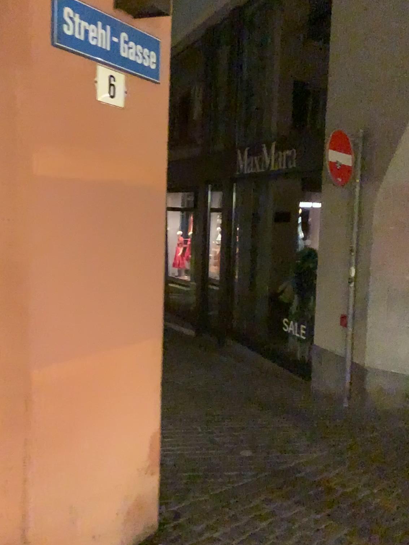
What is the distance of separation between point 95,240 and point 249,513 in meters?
1.92

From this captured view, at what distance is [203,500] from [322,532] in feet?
2.35

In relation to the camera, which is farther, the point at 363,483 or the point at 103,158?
the point at 363,483

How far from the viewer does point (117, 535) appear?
2.86m

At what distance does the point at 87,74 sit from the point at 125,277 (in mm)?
950

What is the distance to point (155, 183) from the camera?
2.92 metres

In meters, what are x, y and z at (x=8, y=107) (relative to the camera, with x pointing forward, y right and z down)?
(2.12, -0.73, -0.62)

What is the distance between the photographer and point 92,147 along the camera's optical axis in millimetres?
2446

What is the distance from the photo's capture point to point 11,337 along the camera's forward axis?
7.24 feet

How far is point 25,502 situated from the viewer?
7.64 feet

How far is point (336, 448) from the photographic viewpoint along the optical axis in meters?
4.49

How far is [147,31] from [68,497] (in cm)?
212

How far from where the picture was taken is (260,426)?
4.87 meters

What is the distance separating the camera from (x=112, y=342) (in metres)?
2.71

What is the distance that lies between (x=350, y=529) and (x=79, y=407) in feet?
5.95

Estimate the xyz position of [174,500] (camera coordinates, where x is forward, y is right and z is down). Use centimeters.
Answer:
(352, -18, 137)

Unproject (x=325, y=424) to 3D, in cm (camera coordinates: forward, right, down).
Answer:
(501, 103, 129)

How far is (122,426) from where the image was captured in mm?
2867

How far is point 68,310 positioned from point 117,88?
1.01m
